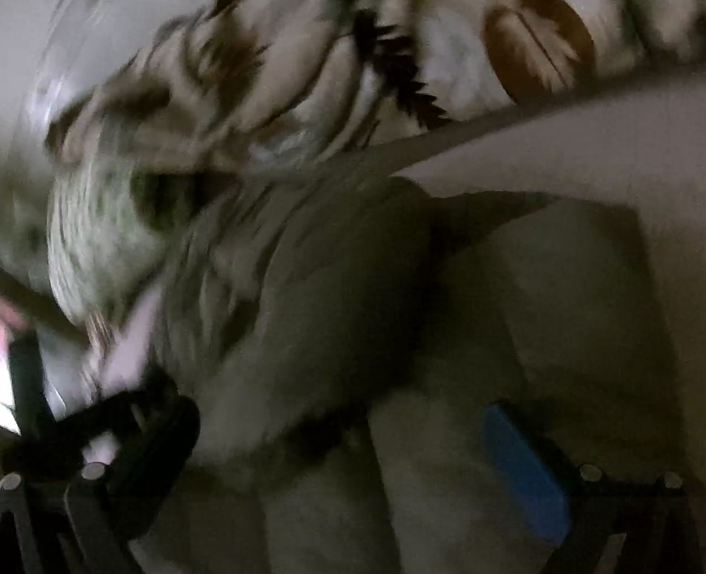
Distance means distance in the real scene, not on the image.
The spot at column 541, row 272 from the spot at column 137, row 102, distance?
~452 mm

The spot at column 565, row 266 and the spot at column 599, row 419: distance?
~68 mm

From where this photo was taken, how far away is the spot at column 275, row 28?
~292 mm

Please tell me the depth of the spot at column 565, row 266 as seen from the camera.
~132 mm

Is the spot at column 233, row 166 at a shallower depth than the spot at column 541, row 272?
No

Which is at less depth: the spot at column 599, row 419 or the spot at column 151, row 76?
The spot at column 599, row 419

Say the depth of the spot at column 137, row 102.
~320 mm

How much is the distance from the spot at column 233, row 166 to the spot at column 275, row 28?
~168 mm

